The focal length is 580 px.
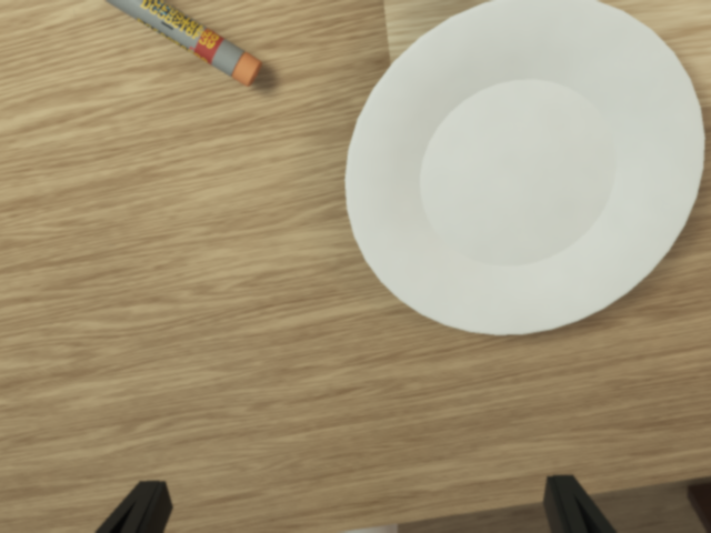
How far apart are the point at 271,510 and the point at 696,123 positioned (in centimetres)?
44.2

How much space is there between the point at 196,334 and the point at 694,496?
5.278ft

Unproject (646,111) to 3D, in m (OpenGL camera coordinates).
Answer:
(0.168, 0.089, -0.327)

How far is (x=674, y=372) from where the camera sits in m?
0.430

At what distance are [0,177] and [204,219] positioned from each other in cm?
12.6

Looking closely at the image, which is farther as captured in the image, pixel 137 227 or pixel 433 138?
pixel 137 227

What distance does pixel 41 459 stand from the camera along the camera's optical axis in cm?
49.3

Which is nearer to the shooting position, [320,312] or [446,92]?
[446,92]

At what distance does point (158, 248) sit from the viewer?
0.396 meters

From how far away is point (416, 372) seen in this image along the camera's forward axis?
43.8cm

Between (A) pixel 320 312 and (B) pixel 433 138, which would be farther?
(A) pixel 320 312

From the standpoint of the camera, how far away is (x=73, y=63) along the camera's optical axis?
34.2 cm

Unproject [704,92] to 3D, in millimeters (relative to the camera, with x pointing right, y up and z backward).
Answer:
(205, 102, -332)

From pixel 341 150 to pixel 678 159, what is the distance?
0.201 meters

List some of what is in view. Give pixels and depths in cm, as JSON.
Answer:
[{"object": "marker", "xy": [192, 37], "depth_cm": 31.6}, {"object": "plate", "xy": [524, 164], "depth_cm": 35.3}]

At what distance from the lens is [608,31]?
0.304m

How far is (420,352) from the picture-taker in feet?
1.408

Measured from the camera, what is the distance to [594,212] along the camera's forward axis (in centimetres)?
36.6
